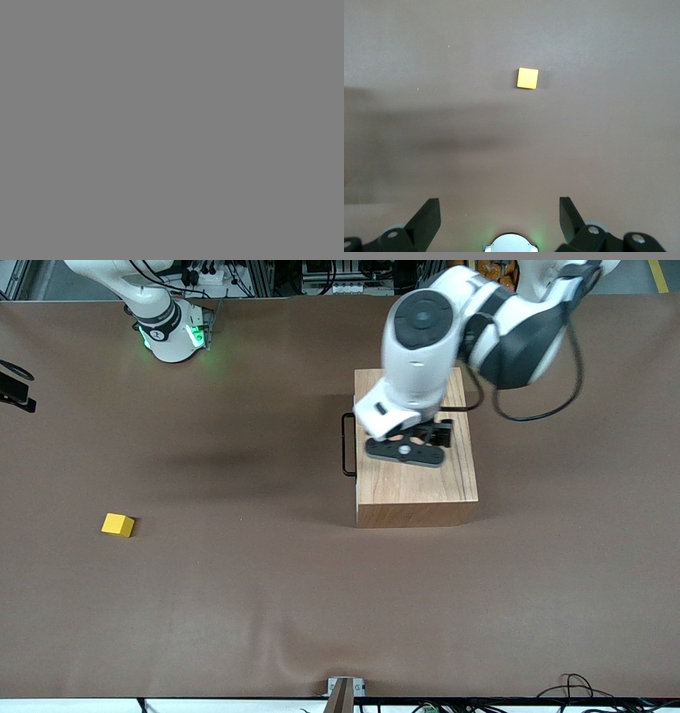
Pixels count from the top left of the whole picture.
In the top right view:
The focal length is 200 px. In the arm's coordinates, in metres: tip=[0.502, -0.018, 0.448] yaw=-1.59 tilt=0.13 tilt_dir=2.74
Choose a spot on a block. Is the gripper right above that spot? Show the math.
Block: at (527, 78)
Spot straight below the gripper: (515, 110)
Error right in the image ~ 0.033 m
Error up in the image ~ 0.093 m
Image right, in the arm's axes = (cos(yaw), sin(yaw)) = (cos(-1.59), sin(-1.59)) = (-0.019, -1.000)
Image up, in the arm's axes = (-sin(yaw), cos(yaw)) = (1.000, -0.019)
Move = error right * image right + error up * image up = 0.033 * (-0.019, -1.000) + 0.093 * (1.000, -0.019) = (0.092, -0.035) m
Target = tip + move = (0.502, -0.018) + (0.092, -0.035) = (0.594, -0.053) m
Distance to move = sqrt(0.092**2 + (-0.035)**2) = 0.098 m
Lined up (within 0.02 m)? 0.098 >= 0.02, so no
